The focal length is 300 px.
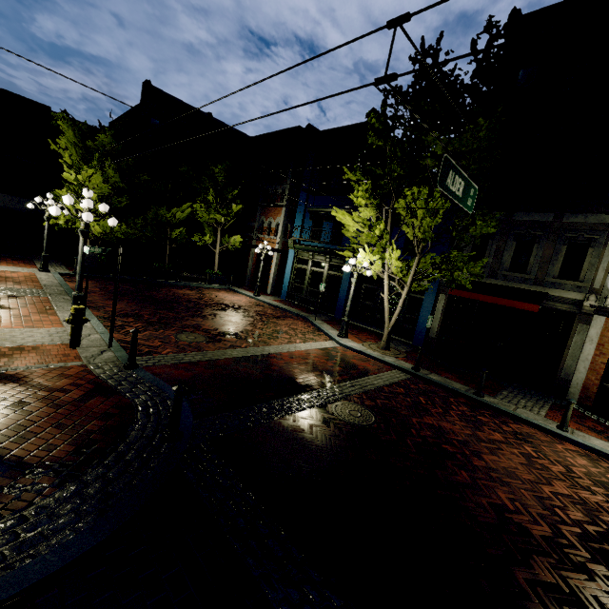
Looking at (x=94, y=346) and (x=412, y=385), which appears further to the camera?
(x=412, y=385)

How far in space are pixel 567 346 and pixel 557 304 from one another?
1588 millimetres

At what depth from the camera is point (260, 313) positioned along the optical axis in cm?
1566

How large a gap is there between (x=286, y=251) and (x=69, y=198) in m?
16.0

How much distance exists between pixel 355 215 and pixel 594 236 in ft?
27.5

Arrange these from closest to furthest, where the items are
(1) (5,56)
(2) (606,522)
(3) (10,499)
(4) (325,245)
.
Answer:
(3) (10,499)
(2) (606,522)
(4) (325,245)
(1) (5,56)

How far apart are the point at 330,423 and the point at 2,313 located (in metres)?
9.28

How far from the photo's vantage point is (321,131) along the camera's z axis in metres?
19.0

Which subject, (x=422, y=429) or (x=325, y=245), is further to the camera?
(x=325, y=245)

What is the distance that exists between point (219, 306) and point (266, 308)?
296 centimetres

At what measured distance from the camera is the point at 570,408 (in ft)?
25.4

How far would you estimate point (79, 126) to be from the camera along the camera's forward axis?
15320 mm

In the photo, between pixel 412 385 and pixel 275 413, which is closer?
pixel 275 413

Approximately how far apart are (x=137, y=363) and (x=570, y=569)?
774cm

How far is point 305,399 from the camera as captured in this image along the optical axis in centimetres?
702

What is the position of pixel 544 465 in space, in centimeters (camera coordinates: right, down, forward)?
(489, 328, 620)

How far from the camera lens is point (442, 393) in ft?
30.3

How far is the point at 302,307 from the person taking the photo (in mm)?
19406

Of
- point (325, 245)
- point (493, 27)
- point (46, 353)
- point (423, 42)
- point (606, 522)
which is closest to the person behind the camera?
point (606, 522)

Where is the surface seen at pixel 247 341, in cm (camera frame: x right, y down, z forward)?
(-197, 127, 1058)

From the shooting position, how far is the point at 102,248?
8617mm

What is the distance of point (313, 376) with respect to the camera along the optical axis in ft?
27.9

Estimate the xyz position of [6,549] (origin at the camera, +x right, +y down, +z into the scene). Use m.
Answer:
(-2.71, 2.23, 2.77)
